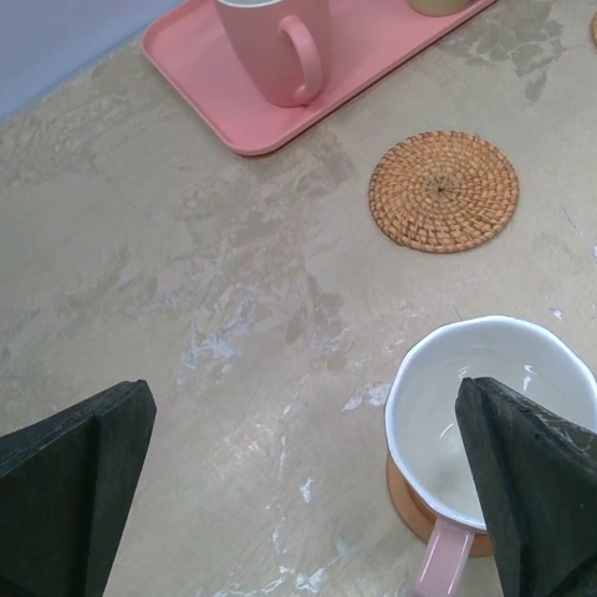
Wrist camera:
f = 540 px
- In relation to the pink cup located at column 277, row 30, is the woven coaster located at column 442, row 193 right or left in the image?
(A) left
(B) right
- (B) right
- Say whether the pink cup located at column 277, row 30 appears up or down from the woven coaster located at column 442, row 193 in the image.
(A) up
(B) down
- (A) up
